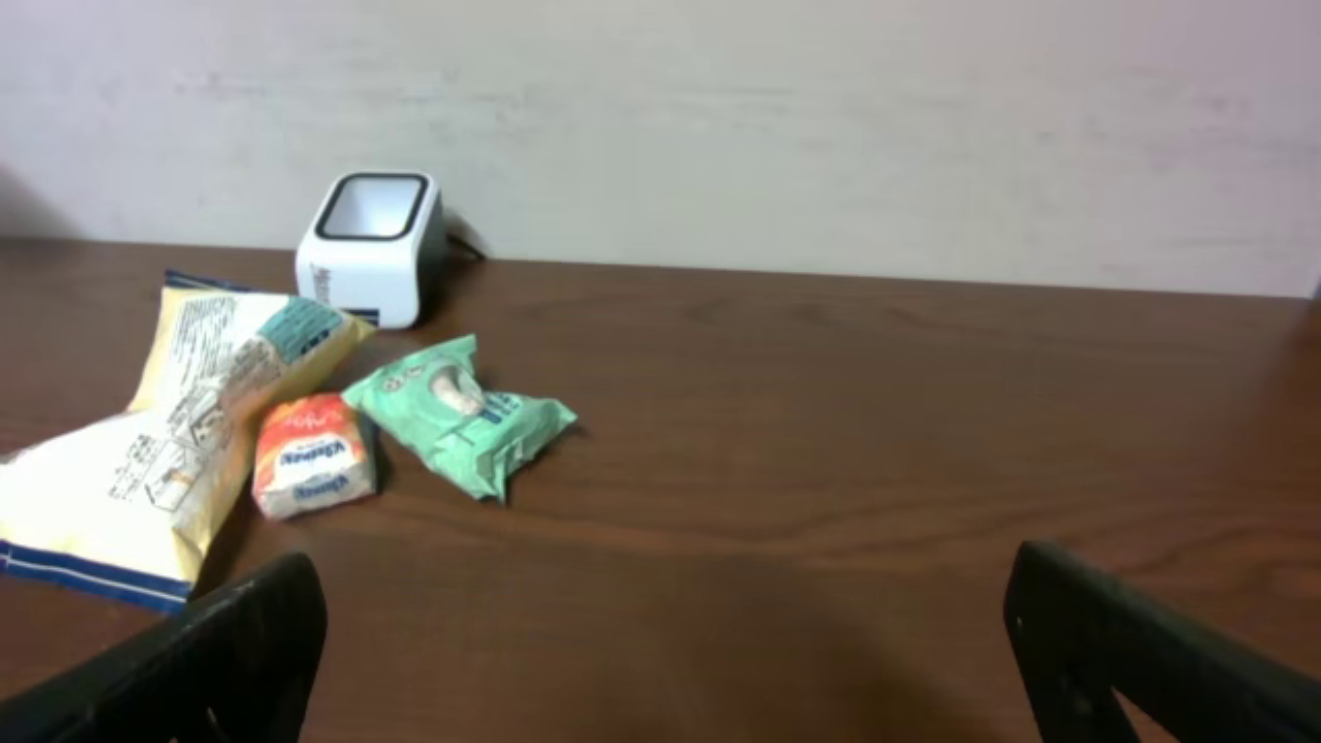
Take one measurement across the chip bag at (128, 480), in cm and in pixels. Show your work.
Physical size ≈ 18.4 cm
Edge pixels: (59, 583), (257, 294)
Size in pixels = sqrt((257 - 59)^2 + (583 - 294)^2) = 350 px
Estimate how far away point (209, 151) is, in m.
0.586
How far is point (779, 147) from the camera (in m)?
0.550
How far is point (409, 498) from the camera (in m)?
0.346
